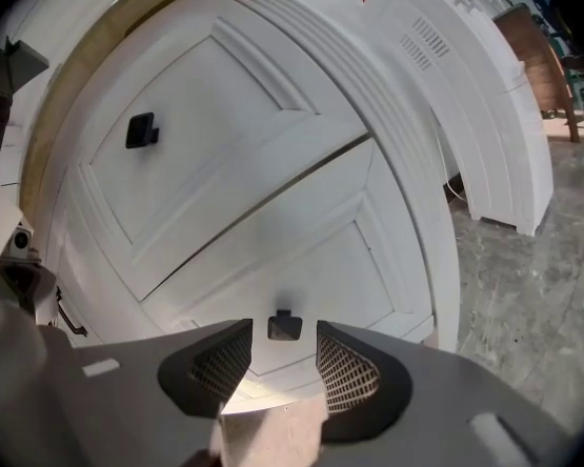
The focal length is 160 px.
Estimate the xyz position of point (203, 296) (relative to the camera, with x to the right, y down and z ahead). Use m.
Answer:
(-0.085, 0.060, 0.133)

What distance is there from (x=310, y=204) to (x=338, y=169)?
35 millimetres

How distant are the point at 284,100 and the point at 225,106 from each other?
0.160ft

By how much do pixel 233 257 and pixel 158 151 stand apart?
0.12 meters

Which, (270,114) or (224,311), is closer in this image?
(270,114)

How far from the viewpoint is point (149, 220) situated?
12.0 centimetres

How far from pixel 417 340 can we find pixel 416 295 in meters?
0.09

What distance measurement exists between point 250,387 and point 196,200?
254 millimetres

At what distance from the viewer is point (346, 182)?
0.12 meters

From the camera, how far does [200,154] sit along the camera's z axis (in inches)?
4.52

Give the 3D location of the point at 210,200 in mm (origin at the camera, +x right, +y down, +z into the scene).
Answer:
(-65, -27, 118)

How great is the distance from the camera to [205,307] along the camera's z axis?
13.6cm

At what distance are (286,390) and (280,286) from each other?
0.18 meters

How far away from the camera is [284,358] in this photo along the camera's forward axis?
155 millimetres

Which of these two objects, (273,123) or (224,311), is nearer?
(273,123)

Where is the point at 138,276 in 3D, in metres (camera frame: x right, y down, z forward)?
(-0.165, 0.044, 0.125)

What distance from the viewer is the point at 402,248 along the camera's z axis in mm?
136

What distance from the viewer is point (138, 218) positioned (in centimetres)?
11.8

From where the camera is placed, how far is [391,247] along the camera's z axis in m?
0.14

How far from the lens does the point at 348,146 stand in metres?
0.12
